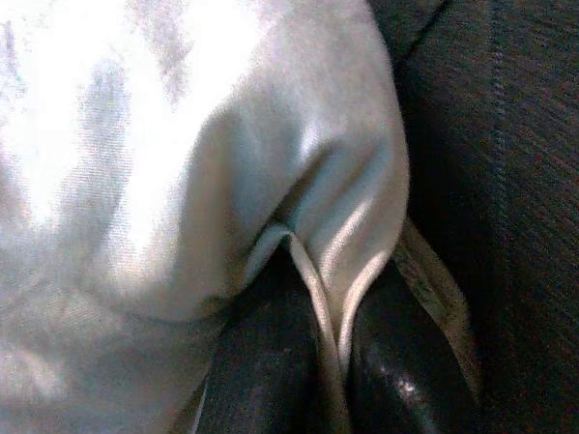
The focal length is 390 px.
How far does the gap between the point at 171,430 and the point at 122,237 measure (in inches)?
1.92

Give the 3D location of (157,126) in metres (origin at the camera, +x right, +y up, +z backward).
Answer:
(-0.022, 0.015, -0.064)

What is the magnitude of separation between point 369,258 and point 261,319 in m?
0.021

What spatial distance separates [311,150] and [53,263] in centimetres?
5.1

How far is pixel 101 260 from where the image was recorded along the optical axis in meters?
0.068

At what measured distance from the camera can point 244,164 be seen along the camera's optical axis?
6.4 cm

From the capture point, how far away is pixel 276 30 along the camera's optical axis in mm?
64

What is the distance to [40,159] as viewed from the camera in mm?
70

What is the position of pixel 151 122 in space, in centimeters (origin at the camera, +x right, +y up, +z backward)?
(-2.3, 1.6, -6.5)

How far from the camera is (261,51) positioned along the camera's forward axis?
2.46 inches

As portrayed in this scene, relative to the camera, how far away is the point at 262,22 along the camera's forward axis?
0.210ft

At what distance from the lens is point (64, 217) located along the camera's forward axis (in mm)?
68

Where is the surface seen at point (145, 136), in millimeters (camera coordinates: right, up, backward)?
(-24, 13, -65)

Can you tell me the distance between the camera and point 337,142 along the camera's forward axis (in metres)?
0.062

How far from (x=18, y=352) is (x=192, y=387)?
0.036 meters

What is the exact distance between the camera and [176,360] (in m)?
0.079

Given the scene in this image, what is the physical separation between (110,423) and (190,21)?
8.3 centimetres

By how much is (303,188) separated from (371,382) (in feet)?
0.107
